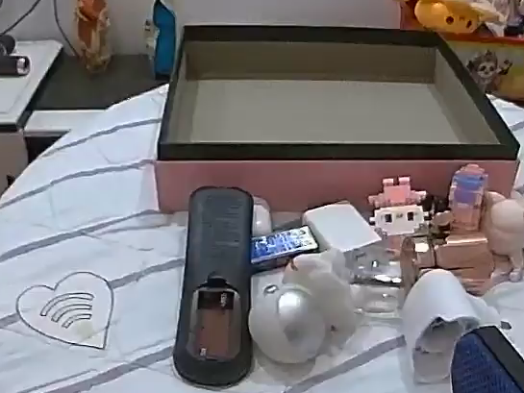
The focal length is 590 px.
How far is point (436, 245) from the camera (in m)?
0.361
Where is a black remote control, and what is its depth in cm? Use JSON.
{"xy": [212, 346], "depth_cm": 33.3}
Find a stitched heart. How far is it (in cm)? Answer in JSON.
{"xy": [73, 311], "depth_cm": 36.7}
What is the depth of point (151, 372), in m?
0.328
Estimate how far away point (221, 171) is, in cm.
43.6
